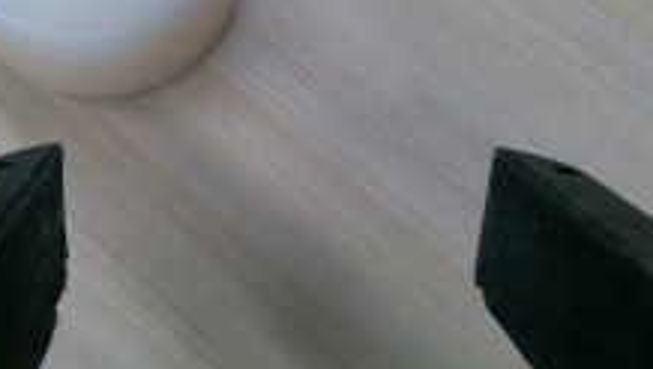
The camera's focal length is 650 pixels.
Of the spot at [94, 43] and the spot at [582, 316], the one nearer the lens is the spot at [582, 316].
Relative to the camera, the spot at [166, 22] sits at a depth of 5.1 inches.
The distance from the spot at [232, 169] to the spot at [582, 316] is 3.6 inches.
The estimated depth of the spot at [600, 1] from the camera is 6.9 inches.
